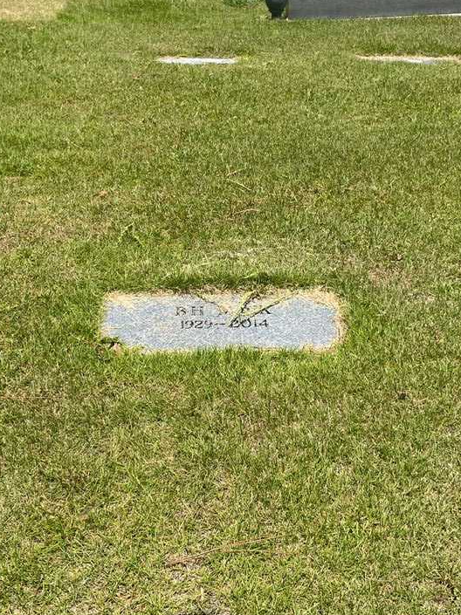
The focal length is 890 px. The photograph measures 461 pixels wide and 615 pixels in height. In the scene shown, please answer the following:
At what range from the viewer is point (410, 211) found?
5.21 meters

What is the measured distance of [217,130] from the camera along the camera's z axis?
257 inches

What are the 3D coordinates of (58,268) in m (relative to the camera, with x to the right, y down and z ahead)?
(-0.87, -0.20, 4.52)

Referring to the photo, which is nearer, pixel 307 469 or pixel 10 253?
pixel 307 469

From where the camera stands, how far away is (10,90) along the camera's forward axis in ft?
24.6

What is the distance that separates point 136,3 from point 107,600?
10001 millimetres

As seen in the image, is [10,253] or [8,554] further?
[10,253]

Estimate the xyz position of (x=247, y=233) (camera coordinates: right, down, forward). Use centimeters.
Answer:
(9, -41, 490)

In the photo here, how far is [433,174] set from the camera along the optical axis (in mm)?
5760

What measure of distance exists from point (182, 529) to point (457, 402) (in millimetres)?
1238

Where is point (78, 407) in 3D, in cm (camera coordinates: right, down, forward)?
(-58, 38, 347)

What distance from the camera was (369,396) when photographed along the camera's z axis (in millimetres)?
3538

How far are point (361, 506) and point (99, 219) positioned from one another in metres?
2.67

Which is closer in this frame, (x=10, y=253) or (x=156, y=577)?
(x=156, y=577)

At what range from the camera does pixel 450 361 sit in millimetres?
3769

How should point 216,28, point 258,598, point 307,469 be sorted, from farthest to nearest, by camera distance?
1. point 216,28
2. point 307,469
3. point 258,598

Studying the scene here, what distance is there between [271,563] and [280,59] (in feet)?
22.0

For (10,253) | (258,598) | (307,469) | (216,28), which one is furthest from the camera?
(216,28)

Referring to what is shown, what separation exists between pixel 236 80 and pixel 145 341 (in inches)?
177

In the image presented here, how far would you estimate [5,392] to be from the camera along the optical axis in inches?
141

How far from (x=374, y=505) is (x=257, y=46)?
281 inches

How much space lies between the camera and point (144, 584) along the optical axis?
2.71 m

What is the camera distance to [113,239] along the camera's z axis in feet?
15.9
